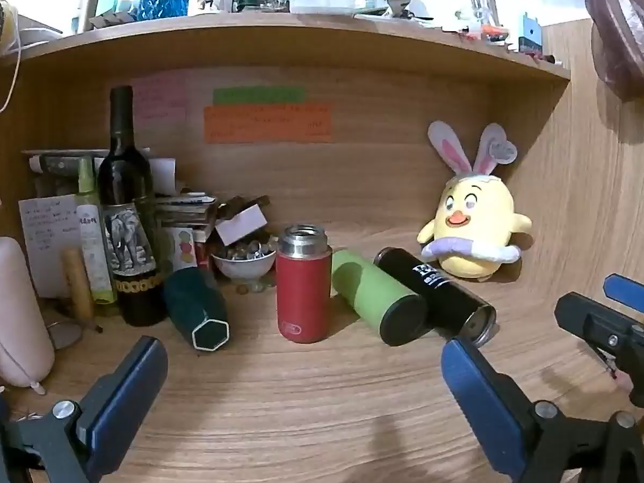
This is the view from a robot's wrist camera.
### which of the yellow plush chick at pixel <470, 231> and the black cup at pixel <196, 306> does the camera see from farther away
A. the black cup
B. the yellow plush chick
B.

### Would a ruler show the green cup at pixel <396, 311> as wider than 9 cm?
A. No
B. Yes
A.

